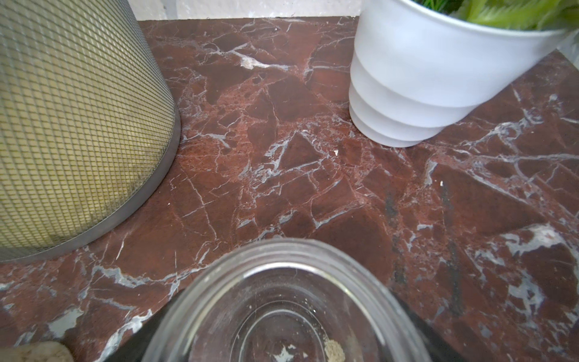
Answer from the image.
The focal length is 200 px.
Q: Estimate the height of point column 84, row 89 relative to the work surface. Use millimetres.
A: 94
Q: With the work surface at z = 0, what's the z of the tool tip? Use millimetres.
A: 66
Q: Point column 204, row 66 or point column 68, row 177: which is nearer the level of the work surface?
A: point column 204, row 66
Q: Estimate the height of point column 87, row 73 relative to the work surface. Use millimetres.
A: 98
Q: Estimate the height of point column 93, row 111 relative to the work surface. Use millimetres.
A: 82
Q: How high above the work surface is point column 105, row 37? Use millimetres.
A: 102
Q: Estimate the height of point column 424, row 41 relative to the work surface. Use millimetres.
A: 103
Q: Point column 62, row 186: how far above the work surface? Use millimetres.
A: 61
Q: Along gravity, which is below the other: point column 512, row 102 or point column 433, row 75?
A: point column 512, row 102
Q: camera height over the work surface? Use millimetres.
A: 173
